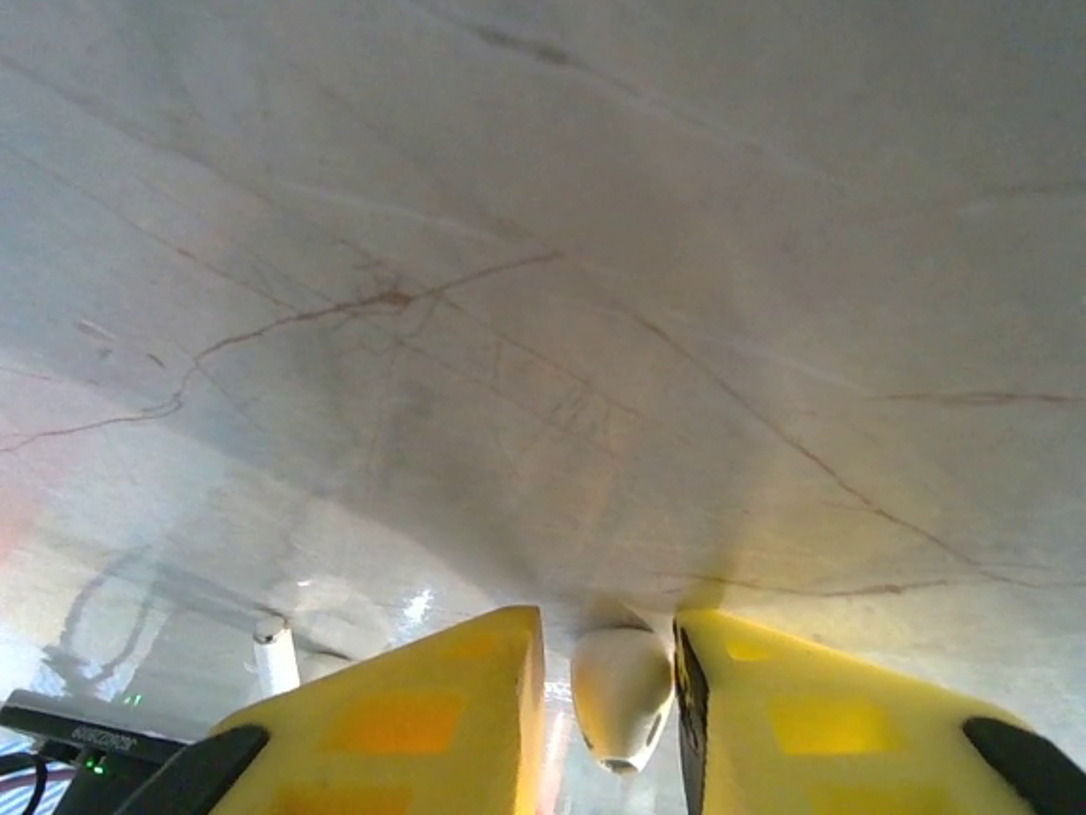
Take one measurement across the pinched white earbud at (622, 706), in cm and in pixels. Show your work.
Physical size ≈ 1.7 cm
Edge pixels: (622, 628), (622, 772)
Apparent size = 772 − 628 = 144 px
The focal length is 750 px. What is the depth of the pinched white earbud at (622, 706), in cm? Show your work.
Distance = focal length × physical size / apparent size = 750 × 1.7 / 144 = 8.9 cm
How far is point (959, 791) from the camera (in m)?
0.054
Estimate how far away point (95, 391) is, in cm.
7.8
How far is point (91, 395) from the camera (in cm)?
7.9
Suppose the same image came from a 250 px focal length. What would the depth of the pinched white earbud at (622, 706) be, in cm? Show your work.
Distance = focal length × physical size / apparent size = 250 × 1.7 / 144 = 3.0 cm
